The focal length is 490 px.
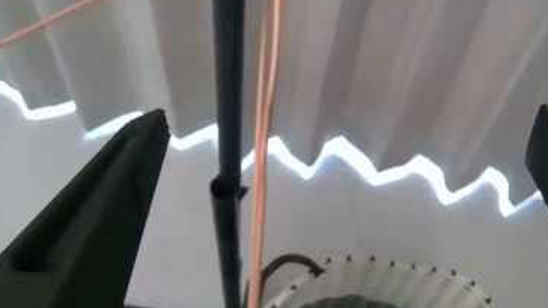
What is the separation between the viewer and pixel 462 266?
3.975ft

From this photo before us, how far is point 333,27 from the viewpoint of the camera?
95.8 cm

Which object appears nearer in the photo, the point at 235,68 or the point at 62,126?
the point at 235,68

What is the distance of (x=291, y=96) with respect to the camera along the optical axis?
1161 millimetres

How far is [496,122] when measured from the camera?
1.075 meters

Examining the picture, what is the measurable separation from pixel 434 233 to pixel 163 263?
2.237 feet

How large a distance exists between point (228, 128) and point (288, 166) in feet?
2.979

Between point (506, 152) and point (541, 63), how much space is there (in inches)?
12.39

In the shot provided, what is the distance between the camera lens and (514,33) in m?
0.885

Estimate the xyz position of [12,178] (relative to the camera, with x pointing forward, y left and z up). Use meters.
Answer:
(1.279, 0.652, -0.059)

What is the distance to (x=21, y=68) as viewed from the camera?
125.5cm

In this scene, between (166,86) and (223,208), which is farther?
(166,86)

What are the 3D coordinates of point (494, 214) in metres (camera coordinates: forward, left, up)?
(1.297, -0.605, -0.166)

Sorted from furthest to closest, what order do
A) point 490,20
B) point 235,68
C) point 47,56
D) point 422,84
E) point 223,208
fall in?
point 47,56 → point 422,84 → point 490,20 → point 223,208 → point 235,68

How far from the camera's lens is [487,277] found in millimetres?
1202

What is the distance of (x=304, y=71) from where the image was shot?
42.36 inches

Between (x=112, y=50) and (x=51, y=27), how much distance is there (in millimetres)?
132

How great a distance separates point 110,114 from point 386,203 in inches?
30.32

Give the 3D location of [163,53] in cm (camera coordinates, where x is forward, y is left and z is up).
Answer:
(110.8, 24.5, 22.7)

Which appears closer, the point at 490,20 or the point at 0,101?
the point at 490,20

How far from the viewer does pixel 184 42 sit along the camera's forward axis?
1088 millimetres

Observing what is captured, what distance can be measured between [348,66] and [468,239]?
57.8 cm

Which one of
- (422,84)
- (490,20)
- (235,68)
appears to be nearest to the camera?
(235,68)
